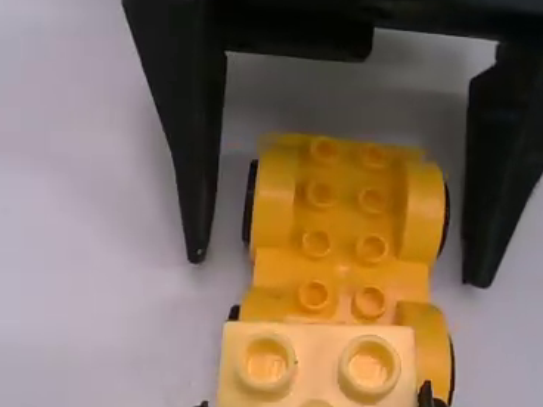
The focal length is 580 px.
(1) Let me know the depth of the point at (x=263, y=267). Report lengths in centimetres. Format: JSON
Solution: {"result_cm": 16.5}
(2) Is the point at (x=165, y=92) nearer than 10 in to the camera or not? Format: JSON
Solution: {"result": true}
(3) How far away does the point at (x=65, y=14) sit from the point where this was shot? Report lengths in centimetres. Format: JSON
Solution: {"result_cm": 23.4}
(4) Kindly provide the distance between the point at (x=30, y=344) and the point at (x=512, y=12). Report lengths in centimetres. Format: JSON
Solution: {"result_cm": 16.4}
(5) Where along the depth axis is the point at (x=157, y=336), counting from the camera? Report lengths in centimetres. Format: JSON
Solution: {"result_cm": 17.5}
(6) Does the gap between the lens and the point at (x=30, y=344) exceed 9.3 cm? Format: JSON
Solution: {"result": true}
